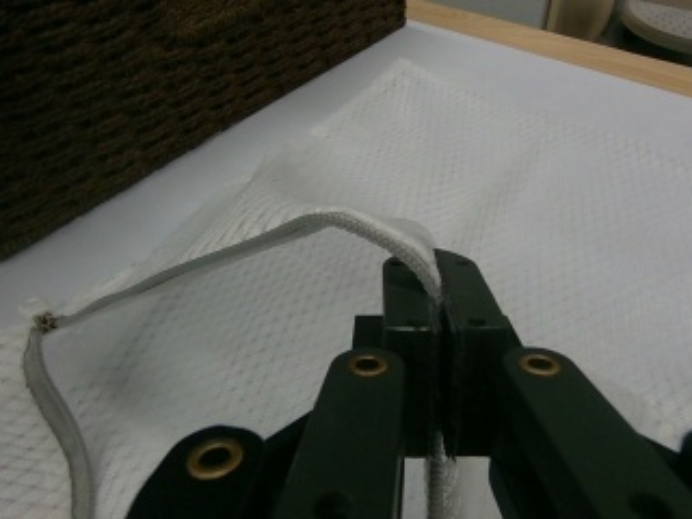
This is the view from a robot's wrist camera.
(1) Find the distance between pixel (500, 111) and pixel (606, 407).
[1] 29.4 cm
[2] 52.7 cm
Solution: [1]
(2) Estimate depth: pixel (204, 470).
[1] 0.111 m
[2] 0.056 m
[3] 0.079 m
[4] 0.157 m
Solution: [2]
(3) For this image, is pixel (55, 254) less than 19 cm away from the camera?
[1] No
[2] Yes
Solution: [1]
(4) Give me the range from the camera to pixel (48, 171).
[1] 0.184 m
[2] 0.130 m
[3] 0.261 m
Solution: [3]
